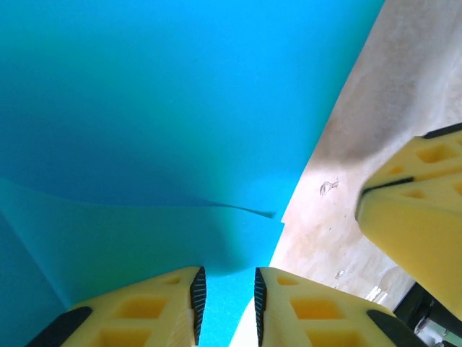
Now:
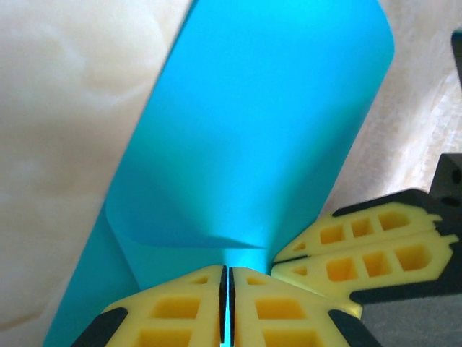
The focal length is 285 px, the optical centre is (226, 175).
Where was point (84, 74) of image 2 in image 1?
out of view
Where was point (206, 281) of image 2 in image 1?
on the gripper
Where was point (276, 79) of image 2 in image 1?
out of view
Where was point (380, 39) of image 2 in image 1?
out of view
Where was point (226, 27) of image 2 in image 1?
out of view
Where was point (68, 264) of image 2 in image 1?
out of view
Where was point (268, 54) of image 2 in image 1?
out of view
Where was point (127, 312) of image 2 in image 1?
on the gripper
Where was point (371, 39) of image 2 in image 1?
out of view
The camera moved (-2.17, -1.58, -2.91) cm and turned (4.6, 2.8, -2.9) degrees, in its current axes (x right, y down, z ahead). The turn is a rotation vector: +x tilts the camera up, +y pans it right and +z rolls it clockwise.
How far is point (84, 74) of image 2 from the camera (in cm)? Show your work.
In image 1: out of view, so can't triangulate
Depth by eye ≈ 5.8 cm
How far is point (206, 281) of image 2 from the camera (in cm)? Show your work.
In image 1: it moves with the camera, so can't triangulate
Depth by eye ≈ 8.0 cm
